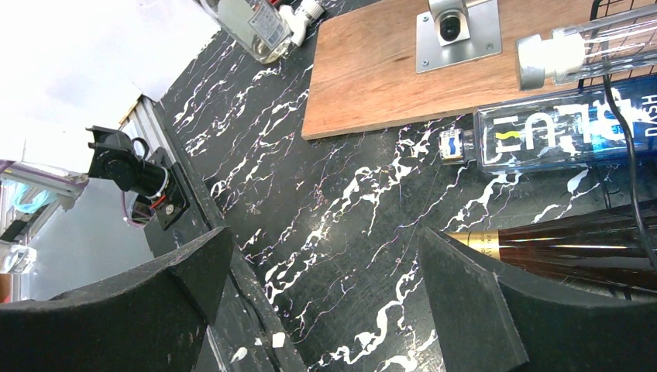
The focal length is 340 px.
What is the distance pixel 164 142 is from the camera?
71.5 cm

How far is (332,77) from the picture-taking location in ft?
1.663

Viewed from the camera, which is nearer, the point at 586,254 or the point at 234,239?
the point at 586,254

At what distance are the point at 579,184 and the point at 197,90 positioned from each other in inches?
27.33

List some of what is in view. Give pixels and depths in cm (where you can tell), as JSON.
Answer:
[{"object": "blue-lettered clear bottle", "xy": [558, 136]}, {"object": "dark wine bottle", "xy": [574, 248], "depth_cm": 25.1}]

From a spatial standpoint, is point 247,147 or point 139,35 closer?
point 247,147

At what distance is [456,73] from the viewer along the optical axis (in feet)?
1.321

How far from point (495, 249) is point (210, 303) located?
243 millimetres

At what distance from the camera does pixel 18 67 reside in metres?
0.671

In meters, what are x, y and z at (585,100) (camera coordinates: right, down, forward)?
(0.200, -0.070, 0.259)

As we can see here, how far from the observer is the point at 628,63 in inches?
7.50

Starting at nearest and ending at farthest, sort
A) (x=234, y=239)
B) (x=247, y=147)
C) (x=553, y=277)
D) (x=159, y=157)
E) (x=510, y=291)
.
(x=510, y=291), (x=553, y=277), (x=234, y=239), (x=247, y=147), (x=159, y=157)

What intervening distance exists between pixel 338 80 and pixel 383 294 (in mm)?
309

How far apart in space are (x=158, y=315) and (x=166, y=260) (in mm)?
20

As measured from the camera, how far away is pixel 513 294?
74 millimetres

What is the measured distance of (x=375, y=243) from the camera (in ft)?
1.295

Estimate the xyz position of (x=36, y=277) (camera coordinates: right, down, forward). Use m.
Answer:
(-0.702, 0.211, 0.795)

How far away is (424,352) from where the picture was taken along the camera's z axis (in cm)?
32.8
